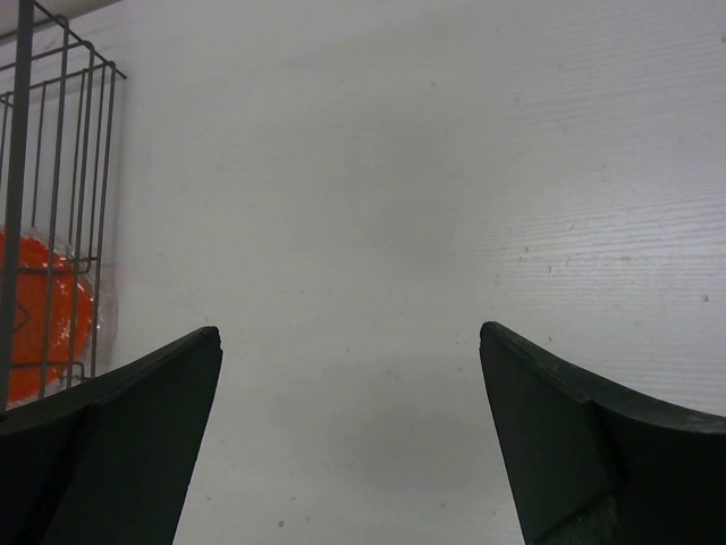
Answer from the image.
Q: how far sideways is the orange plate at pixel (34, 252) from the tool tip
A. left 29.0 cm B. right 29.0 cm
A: A
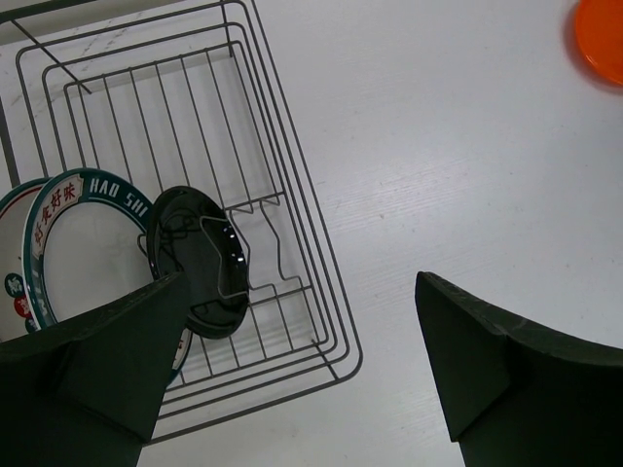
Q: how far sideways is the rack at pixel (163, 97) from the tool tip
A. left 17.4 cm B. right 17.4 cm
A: A
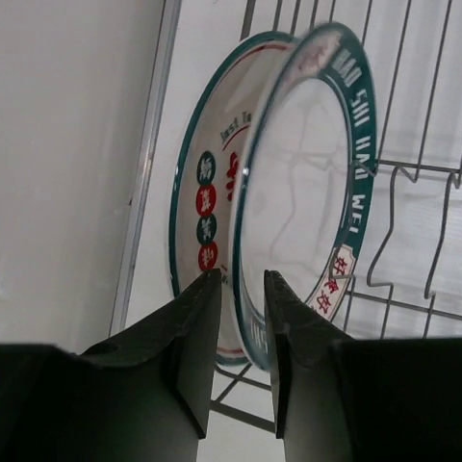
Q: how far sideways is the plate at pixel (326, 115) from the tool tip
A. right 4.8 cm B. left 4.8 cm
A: A
